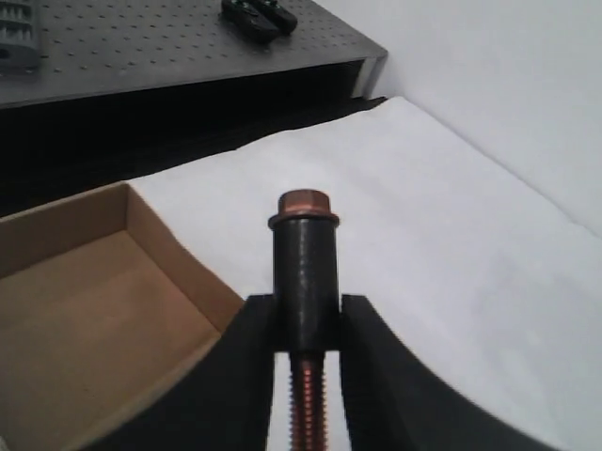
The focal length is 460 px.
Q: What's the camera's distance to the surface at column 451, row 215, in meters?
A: 0.578m
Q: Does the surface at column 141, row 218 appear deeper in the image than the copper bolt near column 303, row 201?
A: yes
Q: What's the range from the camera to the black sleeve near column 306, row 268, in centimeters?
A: 11.9cm
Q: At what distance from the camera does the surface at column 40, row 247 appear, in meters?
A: 0.333m
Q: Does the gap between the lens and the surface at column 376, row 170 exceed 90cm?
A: no
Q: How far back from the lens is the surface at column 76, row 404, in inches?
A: 11.0in
